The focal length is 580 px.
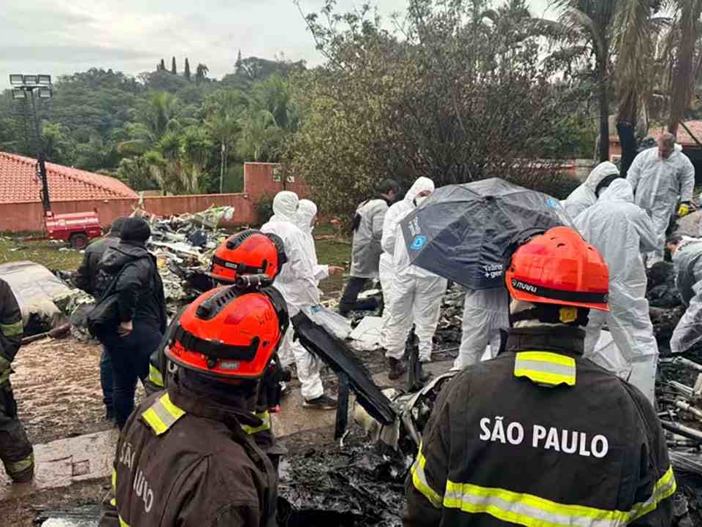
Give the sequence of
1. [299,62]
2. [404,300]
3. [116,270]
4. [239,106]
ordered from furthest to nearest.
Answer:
[239,106] > [299,62] > [404,300] > [116,270]

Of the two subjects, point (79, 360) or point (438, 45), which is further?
point (438, 45)

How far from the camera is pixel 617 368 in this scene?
451 centimetres

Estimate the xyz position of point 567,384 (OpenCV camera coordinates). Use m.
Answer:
(0.57, 0.32, 1.58)

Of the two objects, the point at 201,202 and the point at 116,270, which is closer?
the point at 116,270

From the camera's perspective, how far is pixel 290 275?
519 centimetres

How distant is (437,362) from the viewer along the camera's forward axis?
6399 millimetres

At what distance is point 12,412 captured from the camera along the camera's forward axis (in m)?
3.80

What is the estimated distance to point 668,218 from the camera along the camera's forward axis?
802 cm

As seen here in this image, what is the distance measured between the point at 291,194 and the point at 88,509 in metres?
3.21

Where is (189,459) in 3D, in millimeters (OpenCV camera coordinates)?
(-381, 461, 1355)

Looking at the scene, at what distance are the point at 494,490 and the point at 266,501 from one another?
0.63 m

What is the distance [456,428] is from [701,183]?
20194mm

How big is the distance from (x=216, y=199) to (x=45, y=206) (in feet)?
20.4

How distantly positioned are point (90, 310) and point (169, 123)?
33395 mm

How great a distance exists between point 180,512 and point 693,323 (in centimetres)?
553

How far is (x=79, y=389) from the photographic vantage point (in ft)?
19.1

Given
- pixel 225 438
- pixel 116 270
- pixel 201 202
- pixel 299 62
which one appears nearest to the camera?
pixel 225 438

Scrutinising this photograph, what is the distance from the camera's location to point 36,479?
403 centimetres

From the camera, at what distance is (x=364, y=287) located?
31.9ft

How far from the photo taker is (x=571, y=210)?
6.25 metres

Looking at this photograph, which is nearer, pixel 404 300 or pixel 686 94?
pixel 404 300

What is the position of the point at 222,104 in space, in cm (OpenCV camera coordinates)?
(-850, -1046, 3803)
